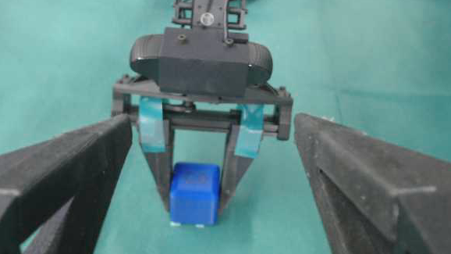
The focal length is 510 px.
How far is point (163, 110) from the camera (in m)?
0.370
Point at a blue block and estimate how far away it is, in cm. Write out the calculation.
Pixel: (194, 193)
Edges: (193, 223), (195, 163)
Size in pixels = sqrt((195 - 193)^2 + (223 - 163)^2) = 60 px
Physical size ≈ 4.9 cm
Distance = focal length * physical size / size in pixels = 510 * 4.9 / 60 = 41.6 cm
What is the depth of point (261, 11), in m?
0.691
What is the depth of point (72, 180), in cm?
11.1
